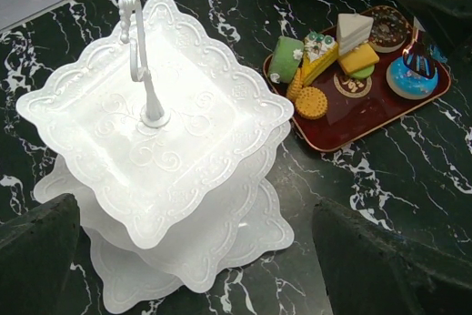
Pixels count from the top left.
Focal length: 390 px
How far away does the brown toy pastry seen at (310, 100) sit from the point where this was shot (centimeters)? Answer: 55.6
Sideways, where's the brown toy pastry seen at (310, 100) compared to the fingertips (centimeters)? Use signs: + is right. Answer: +15.8
